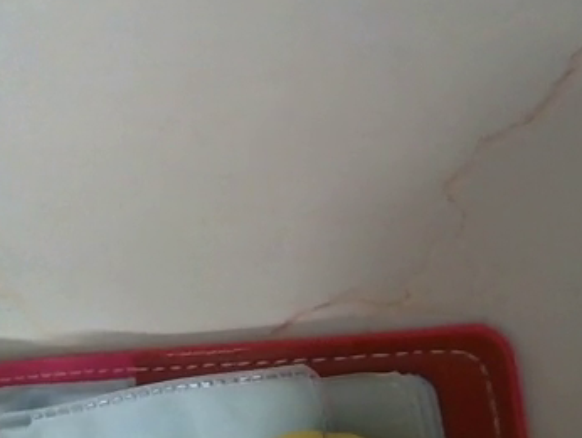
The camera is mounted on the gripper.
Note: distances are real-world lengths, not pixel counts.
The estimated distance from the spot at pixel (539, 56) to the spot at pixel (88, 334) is 3 in.
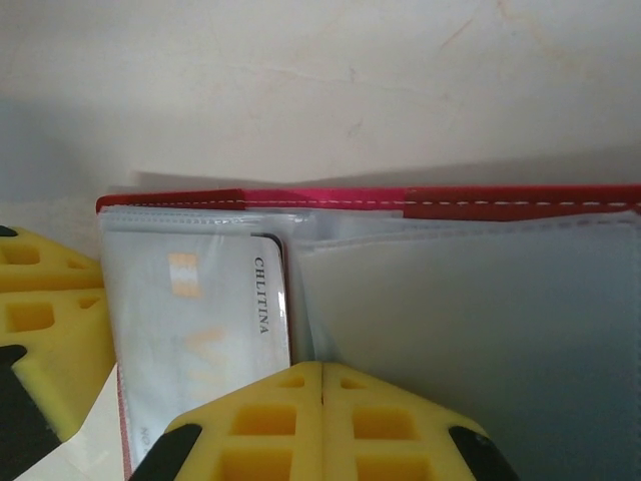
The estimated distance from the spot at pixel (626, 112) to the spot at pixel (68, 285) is 6 in.
